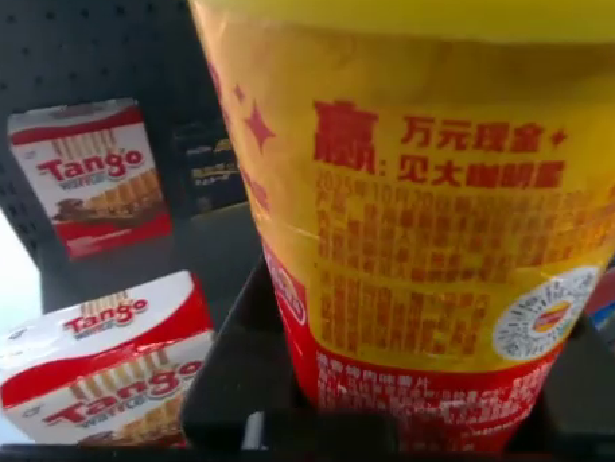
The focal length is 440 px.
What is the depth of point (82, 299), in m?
0.370
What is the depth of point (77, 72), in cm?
34.4
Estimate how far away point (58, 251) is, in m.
0.402
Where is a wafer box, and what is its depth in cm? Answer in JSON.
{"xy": [81, 150], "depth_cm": 33.7}
